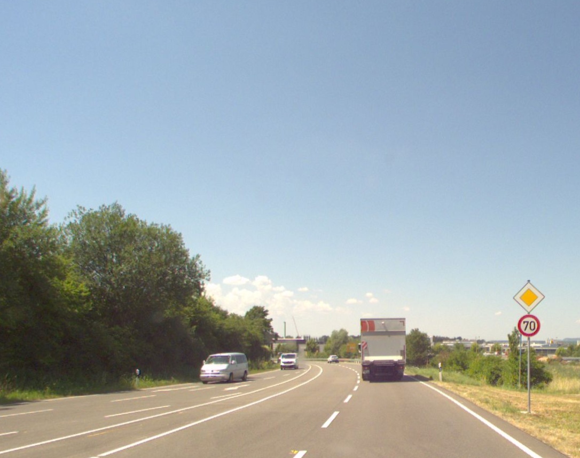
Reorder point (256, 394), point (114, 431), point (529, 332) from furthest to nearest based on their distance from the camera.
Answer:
point (256, 394), point (529, 332), point (114, 431)

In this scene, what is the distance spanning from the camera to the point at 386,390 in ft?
65.7

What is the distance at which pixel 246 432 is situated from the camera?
400 inches

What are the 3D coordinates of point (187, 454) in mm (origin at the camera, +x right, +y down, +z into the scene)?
(-1604, 3458, 7965)

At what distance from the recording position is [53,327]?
1376 inches

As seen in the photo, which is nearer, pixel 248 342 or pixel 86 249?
pixel 86 249

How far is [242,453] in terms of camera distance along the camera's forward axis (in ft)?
25.3

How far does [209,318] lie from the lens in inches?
1987

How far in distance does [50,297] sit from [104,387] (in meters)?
5.60

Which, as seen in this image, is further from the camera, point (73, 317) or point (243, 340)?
point (243, 340)

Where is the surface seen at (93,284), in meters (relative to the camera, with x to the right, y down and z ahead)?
(-12.26, 3.83, 36.19)

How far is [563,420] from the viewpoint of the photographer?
989cm

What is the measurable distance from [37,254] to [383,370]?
18.3m

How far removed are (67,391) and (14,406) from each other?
773 centimetres

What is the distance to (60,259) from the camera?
32.9 meters

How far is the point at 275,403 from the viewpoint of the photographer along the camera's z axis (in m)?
16.5

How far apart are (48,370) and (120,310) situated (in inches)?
309

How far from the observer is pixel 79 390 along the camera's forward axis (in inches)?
1033

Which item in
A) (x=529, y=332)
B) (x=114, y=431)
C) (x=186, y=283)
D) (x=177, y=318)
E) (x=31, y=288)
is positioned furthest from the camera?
(x=177, y=318)

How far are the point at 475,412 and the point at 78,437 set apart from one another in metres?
8.68

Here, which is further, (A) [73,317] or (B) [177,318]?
(B) [177,318]

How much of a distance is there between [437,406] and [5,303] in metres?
24.2

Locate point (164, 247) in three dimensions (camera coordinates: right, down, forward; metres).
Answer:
(-8.40, 1.57, 39.08)
